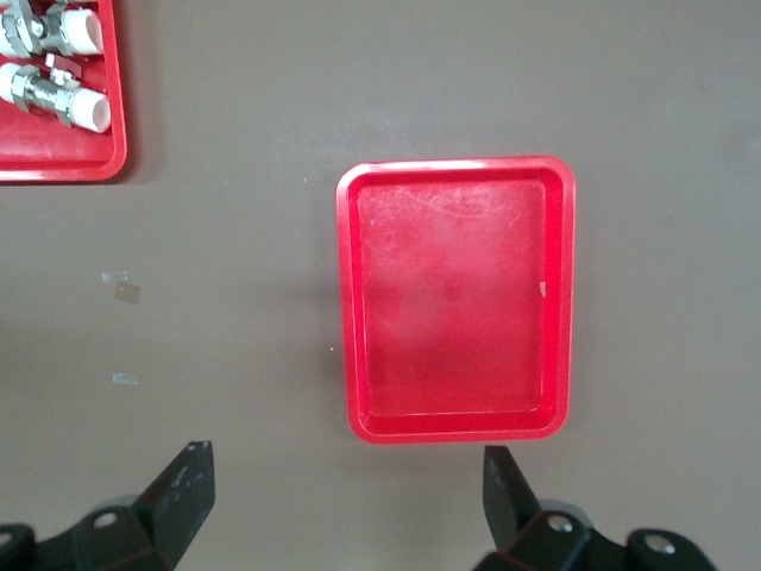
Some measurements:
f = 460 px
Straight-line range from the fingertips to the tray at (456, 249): 41 centimeters.
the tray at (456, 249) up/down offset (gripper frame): 6 centimeters up.
